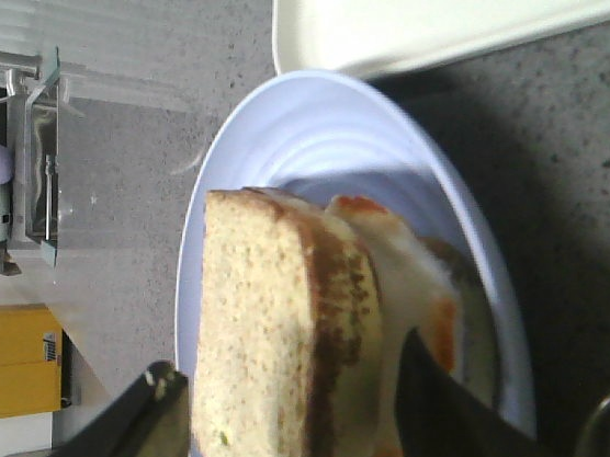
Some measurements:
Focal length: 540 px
**Question:** What's the forward offset of the bread @ (286, 386) from the fingertips along the tool axis? (in cm) Tell me briefly.
**Answer:** That'd be 1.4 cm.

